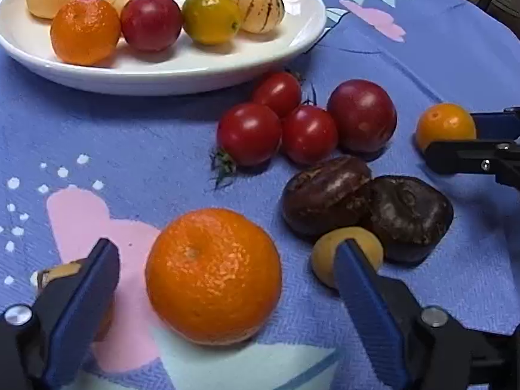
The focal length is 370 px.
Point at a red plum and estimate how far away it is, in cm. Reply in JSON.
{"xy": [362, 115], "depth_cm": 17.5}
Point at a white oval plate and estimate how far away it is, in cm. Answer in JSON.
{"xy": [160, 78], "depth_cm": 16.9}
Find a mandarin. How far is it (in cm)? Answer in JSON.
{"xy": [214, 275], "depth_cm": 10.2}
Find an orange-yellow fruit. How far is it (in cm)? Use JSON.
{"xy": [445, 126], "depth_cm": 17.8}
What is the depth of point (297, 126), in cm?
17.4
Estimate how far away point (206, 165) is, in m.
0.178
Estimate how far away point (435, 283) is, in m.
0.138
